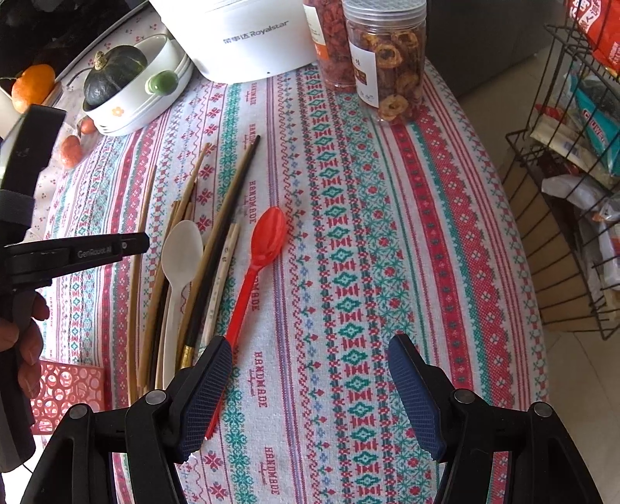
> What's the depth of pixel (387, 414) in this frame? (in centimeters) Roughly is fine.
16 centimeters.
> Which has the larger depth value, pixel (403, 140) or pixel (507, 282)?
Pixel (403, 140).
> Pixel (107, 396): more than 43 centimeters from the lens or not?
No.
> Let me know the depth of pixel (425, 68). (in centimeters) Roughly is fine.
24 centimeters.
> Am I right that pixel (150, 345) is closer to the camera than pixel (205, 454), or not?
No.
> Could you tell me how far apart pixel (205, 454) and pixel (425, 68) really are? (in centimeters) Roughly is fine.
42 centimeters.
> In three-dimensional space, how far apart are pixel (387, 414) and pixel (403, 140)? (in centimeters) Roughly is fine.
21 centimeters.
